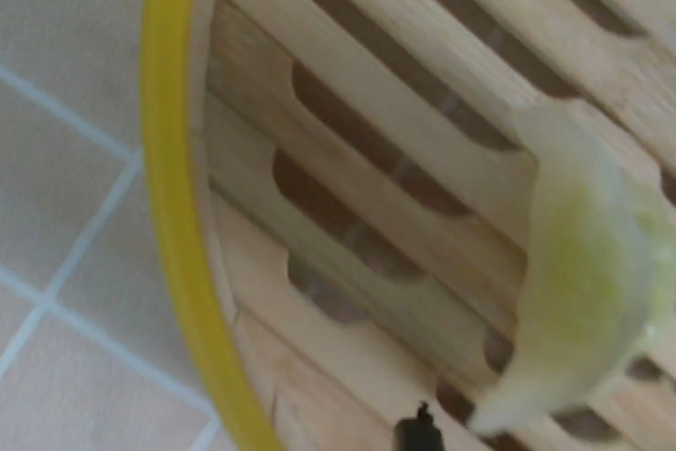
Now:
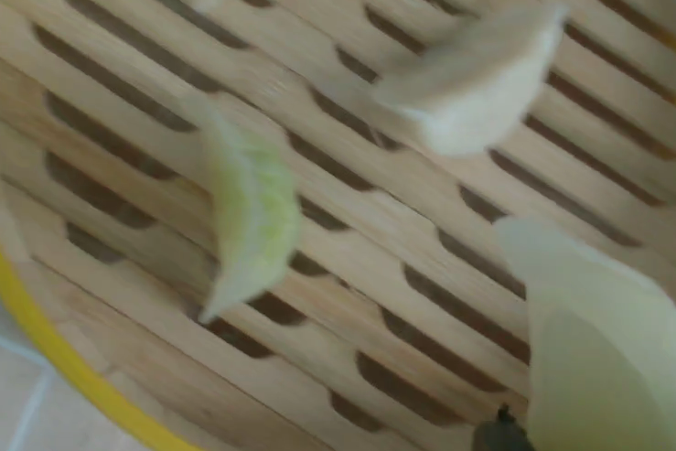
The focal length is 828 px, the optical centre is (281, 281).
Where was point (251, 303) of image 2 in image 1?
[552, 412]
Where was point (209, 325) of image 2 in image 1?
[484, 434]
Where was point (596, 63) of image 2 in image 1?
out of view
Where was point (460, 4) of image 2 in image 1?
out of view
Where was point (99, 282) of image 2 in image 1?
[330, 354]
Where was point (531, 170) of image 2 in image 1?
out of view
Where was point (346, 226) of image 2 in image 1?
out of view
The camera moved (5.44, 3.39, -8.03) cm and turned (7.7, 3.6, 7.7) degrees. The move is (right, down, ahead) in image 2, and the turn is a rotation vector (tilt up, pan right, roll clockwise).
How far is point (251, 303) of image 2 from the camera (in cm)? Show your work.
In image 1: (552, 412)
Lens distortion: small
Without the rotation = (552, 412) rotated by (-7.7, -3.6, -7.7) degrees = (525, 490)
Disparity in x = 525 - 251 = 274 px
Pixels from centre = 525 - 281 = 244 px
Depth = (focal length * move right - pixels from centre * move ahead) / disparity = (828 * 5.44 - 244 * (-8.03)) / 274 = (4504.32 - (-1959.32)) / 274 = 6463.64 / 274 = 23.6 cm
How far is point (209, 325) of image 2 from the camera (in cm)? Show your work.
In image 1: (484, 434)
Lens distortion: small
Without the rotation = (484, 434) rotated by (-7.7, -3.6, -7.7) degrees = (462, 523)
Disparity in x = 462 - 209 = 253 px
Pixels from centre = 462 - 281 = 181 px
Depth = (focal length * move right - pixels from centre * move ahead) / disparity = (828 * 5.44 - 181 * (-8.03)) / 253 = (4504.32 - (-1453.43)) / 253 = 5957.75 / 253 = 23.5 cm
